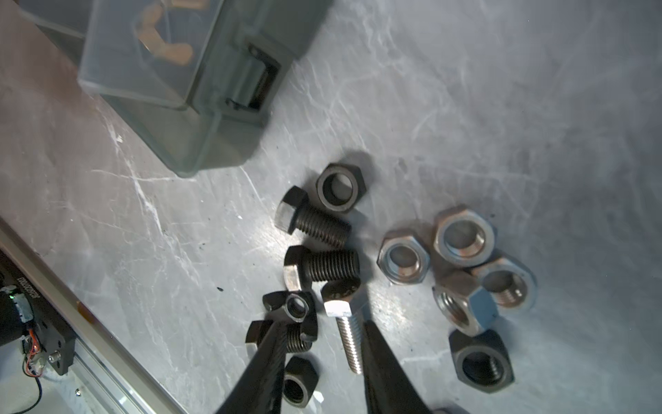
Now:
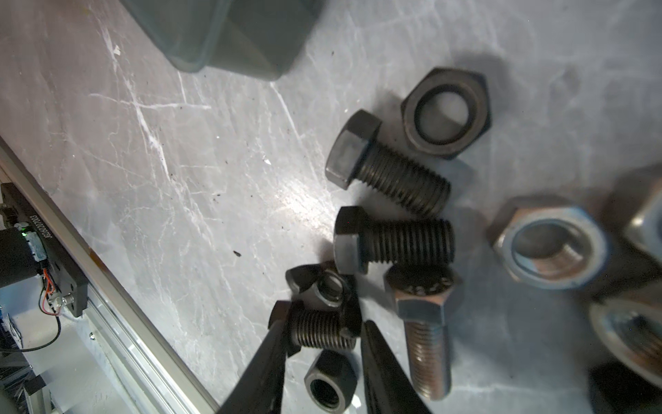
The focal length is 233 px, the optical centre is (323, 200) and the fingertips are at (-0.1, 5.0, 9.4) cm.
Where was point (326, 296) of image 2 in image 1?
[293, 315]
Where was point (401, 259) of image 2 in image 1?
[329, 277]
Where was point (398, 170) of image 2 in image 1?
[317, 221]
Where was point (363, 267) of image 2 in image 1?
[305, 286]
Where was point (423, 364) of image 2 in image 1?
[348, 348]
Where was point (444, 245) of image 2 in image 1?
[349, 264]
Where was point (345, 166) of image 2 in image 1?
[285, 223]
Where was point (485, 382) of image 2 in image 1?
[398, 358]
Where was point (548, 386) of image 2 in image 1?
[432, 352]
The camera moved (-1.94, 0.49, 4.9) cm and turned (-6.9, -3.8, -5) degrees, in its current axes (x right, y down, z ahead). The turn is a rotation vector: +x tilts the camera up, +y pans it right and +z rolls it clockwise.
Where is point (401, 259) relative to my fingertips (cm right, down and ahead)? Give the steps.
Match in image 1: (329, 277)
Lens distortion: small
Corrected for the turn = (329, 277) rotated by (6.9, 3.8, 5) degrees = (339, 248)
Shift in x = 339 - 401 = -62 px
Pixels from centre = 339 - 323 = 16 px
Depth = (focal length * move right - pixels from centre * move ahead) / shift = (233 * (-1.94) - 16 * 4.9) / (-62) = (-452.02 - 78.4) / (-62) = -530.42 / (-62) = 8.6 cm
Right of the camera: about 2.9 cm
Down from the camera: about 2.0 cm
Offset = (right, down, depth) - fingertips = (2.9, 2.0, 8.6) - (-0.1, 5.0, 9.4) = (3.0, -3.0, -0.8) cm
Between the fingers? no
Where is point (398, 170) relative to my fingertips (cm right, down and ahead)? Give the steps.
Match in image 1: (317, 221)
Lens distortion: small
Corrected for the turn = (317, 221) rotated by (6.9, 3.8, 5) degrees = (332, 193)
Shift in x = 332 - 398 = -66 px
Pixels from centre = 332 - 323 = 9 px
Depth = (focal length * move right - pixels from centre * move ahead) / shift = (233 * (-1.94) - 9 * 4.9) / (-66) = (-452.02 - 44.1) / (-66) = -496.12 / (-66) = 7.5 cm
Right of the camera = (x - centre x) * depth / focal length = (398 - 323) * 7.5 / 233 = 2.4 cm
Down from the camera = (y - centre y) * depth / focal length = (170 - 200) * 7.5 / 233 = -1.0 cm
Offset = (right, down, depth) - fingertips = (2.4, -1.0, 7.5) - (-0.1, 5.0, 9.4) = (2.5, -6.0, -1.9) cm
Between the fingers? no
